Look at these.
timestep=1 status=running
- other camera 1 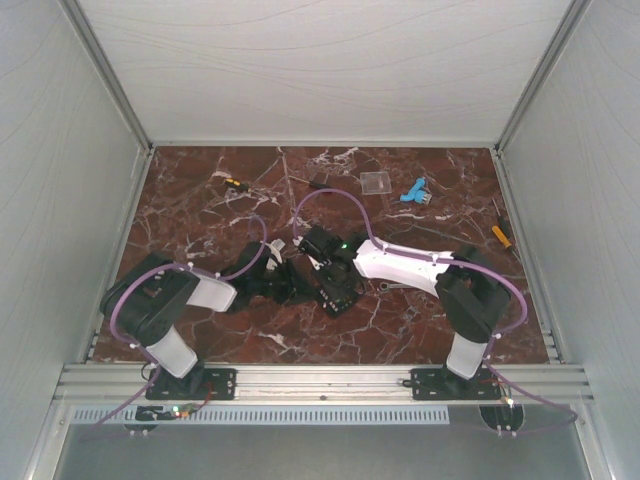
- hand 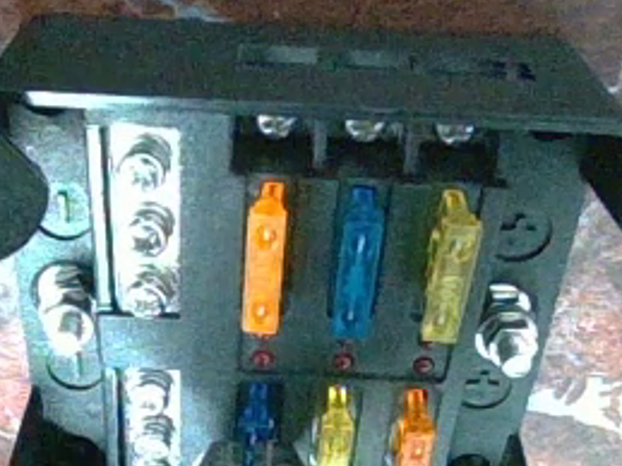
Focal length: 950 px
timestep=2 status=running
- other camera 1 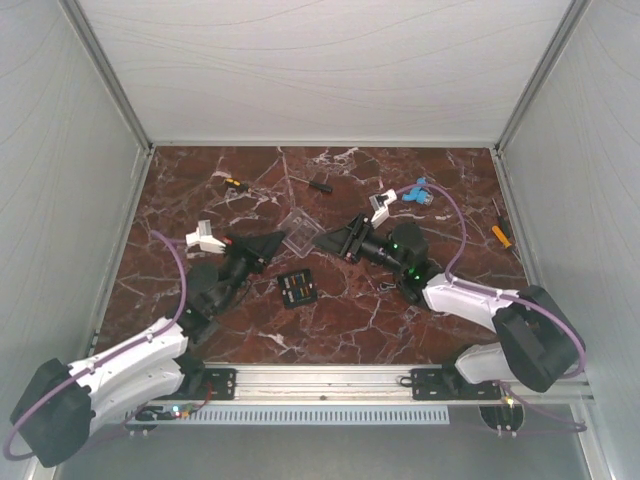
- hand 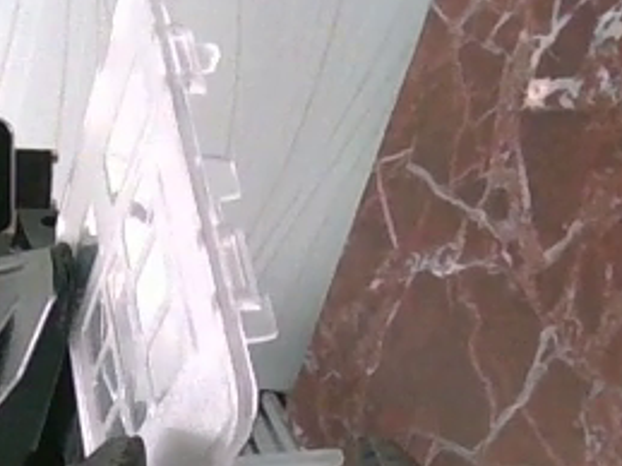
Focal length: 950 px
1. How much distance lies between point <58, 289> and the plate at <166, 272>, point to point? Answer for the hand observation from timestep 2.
Straight line: 53 millimeters.
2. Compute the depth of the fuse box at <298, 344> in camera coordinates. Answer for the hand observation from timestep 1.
140 millimeters from the camera.
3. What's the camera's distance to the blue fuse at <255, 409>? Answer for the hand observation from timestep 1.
144 millimeters, roughly.
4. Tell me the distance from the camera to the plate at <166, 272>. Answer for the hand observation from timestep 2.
That's 161 millimeters.
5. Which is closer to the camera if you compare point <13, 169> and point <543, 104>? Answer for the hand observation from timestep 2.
Point <13, 169> is the nearer one.
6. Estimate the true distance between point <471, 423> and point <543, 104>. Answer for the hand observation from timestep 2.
Close to 171 millimeters.
